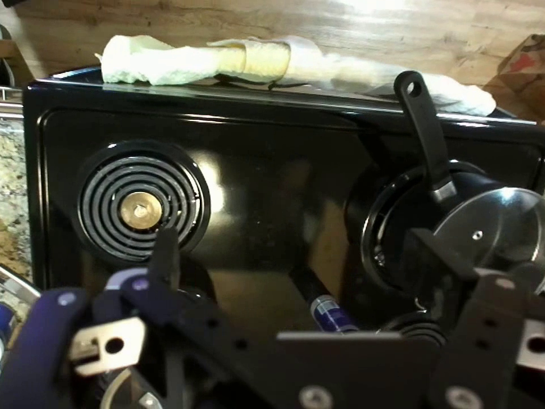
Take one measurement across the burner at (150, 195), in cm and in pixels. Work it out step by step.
Actual size ≈ 16.9 cm
Edges: (82, 223), (202, 175)
Size in pixels = √((202 − 82)² + (223 − 175)²) = 129 px
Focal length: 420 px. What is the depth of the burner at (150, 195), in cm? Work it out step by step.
Distance from the camera = focal length × actual size / size in pixels = 420 × 16.9 / 129 = 55.0 cm
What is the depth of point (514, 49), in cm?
154.0
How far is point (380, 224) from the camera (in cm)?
61.0
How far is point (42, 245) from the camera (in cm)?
54.9
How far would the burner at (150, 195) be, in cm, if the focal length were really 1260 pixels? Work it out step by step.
Distance from the camera = focal length × actual size / size in pixels = 1260 × 16.9 / 129 = 165.1 cm
